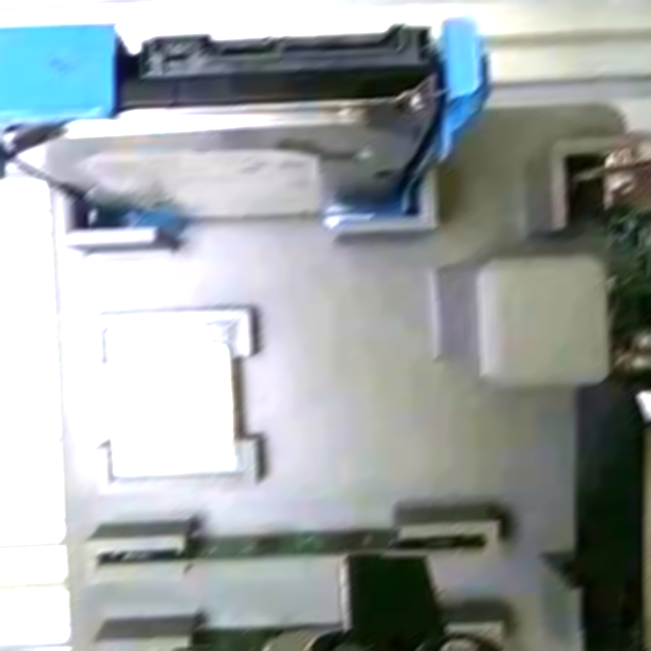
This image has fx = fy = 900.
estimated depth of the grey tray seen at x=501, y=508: 33.4 centimetres
